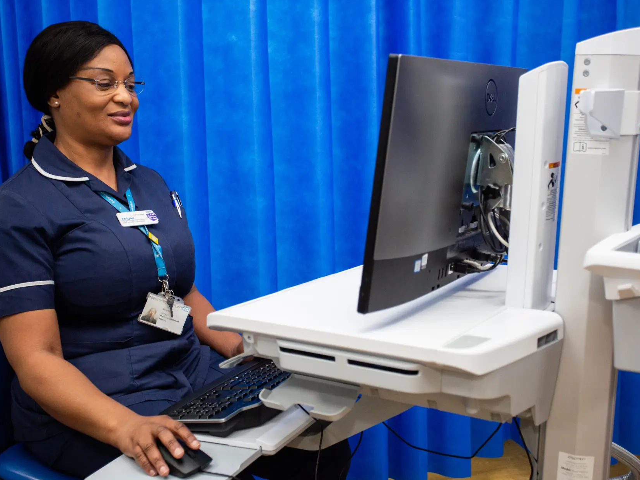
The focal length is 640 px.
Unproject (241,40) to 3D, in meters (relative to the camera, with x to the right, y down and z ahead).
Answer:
(-0.25, -0.63, 2.00)

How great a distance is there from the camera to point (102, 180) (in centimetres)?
143

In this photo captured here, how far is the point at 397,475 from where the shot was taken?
84.7 inches

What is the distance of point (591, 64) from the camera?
0.91m

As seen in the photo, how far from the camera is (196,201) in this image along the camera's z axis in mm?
2119

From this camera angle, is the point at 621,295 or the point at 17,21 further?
the point at 17,21

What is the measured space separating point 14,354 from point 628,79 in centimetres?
112

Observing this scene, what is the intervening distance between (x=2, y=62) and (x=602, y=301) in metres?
2.00

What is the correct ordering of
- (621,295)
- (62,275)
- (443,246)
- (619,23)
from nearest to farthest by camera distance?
1. (621,295)
2. (443,246)
3. (62,275)
4. (619,23)

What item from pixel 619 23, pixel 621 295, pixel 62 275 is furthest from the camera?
pixel 619 23

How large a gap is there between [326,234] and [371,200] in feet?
3.95

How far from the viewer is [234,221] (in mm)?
2086

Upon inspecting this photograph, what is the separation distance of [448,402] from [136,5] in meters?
1.68

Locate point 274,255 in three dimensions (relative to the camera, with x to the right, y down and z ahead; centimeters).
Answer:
(-15, 5, 208)

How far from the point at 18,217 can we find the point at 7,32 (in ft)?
3.81

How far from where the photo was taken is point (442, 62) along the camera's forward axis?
0.89 m

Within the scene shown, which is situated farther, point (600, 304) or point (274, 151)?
point (274, 151)

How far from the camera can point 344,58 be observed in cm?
195

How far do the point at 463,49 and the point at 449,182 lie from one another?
1.07m

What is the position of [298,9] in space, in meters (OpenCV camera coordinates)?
(-0.06, -0.70, 1.94)

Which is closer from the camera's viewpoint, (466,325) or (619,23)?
(466,325)

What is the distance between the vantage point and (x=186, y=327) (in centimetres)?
146

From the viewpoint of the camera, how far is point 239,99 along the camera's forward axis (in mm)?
2032
